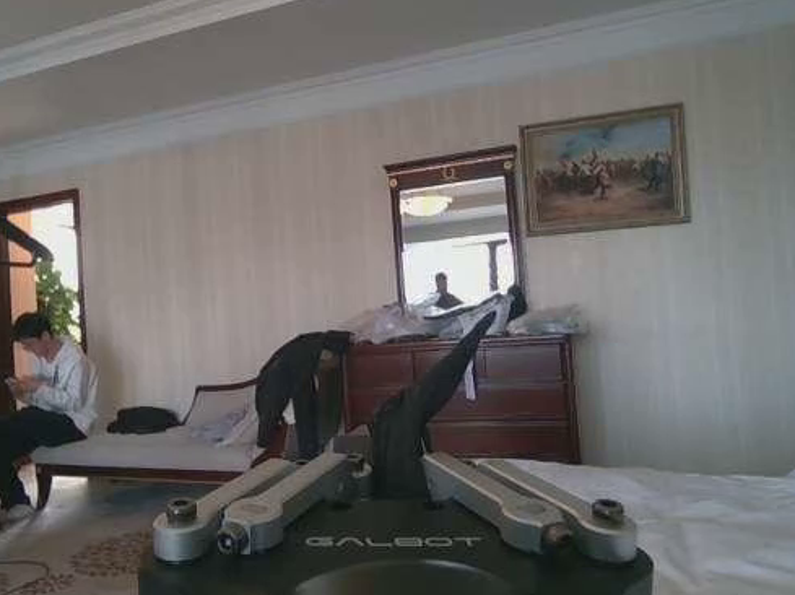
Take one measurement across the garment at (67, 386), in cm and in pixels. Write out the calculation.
Actual size ≈ 31.9 cm
Edge pixels: (41, 386), (96, 386)
Size in pixels = 96 - 41 = 55 px
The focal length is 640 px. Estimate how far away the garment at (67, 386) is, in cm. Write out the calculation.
Depth = focal length * actual size / size in pixels = 640 * 31.9 / 55 = 371.2 cm
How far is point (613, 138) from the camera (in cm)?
336.4
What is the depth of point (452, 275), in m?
3.635
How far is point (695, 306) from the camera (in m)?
3.227
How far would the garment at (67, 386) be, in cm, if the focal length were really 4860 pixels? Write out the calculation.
Depth = focal length * actual size / size in pixels = 4860 * 31.9 / 55 = 2818.8 cm
